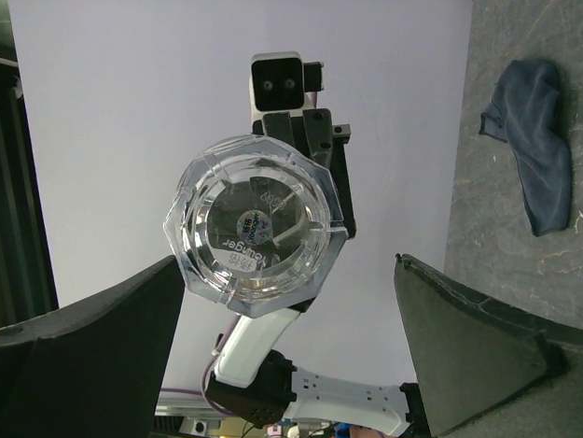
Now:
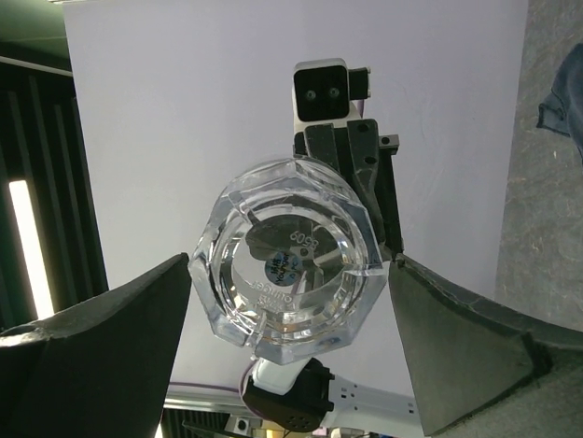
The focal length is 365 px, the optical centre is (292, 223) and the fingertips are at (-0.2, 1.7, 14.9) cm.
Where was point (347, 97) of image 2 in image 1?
[302, 89]
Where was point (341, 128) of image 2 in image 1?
[297, 117]
